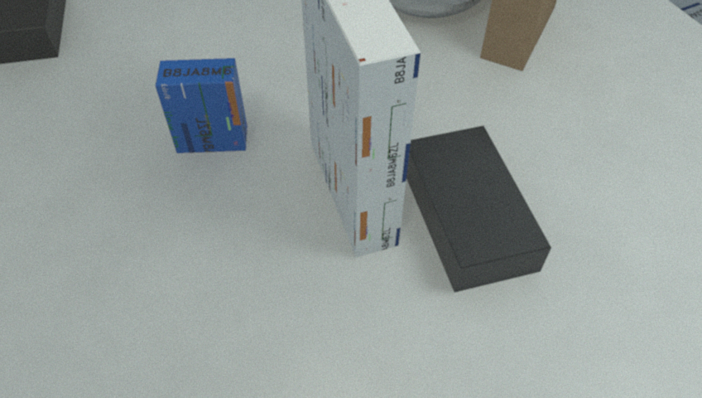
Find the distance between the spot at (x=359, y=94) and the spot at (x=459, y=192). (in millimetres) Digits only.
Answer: 138
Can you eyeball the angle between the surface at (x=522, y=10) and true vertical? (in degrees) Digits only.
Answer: 0
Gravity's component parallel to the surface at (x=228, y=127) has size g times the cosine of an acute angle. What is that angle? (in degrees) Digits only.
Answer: 0
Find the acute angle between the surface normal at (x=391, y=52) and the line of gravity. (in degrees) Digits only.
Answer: 2
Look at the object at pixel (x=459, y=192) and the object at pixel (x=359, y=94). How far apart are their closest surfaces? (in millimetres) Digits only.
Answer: 23
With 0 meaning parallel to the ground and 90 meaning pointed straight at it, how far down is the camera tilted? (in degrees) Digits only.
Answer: 52
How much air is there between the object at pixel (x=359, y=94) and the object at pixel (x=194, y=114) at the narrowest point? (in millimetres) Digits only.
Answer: 50
